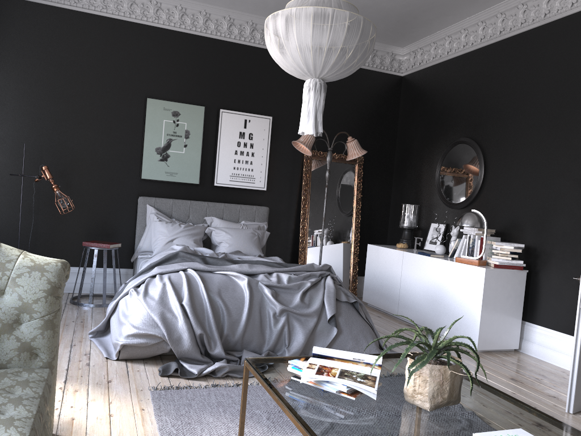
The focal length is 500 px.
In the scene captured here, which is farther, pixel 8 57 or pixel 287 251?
pixel 287 251

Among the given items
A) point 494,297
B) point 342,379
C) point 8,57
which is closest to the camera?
point 342,379

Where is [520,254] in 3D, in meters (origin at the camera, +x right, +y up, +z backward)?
(2.52, -0.29, -5.53)

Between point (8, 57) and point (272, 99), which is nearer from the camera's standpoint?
point (8, 57)

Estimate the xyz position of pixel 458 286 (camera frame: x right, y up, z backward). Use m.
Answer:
(1.82, -0.63, -5.45)

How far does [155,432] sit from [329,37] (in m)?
2.59

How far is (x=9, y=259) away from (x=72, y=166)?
405cm

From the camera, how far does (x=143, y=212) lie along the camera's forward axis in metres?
6.54

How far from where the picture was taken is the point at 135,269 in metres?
6.30

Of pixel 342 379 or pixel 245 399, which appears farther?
pixel 245 399

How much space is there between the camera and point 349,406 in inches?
80.1

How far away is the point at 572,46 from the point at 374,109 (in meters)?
3.13

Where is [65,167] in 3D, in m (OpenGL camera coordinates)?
(-2.82, 0.76, -6.32)

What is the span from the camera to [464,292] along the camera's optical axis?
535cm

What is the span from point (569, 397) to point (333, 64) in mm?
2942

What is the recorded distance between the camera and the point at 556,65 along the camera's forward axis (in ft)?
17.2

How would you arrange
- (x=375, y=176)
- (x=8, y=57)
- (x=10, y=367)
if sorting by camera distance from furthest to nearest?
(x=375, y=176), (x=8, y=57), (x=10, y=367)

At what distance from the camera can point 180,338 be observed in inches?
157

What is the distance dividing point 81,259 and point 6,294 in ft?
11.3

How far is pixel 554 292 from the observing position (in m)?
5.08

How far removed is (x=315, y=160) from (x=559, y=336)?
13.0ft

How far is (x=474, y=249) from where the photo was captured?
224 inches

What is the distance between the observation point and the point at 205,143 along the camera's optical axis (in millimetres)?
6915
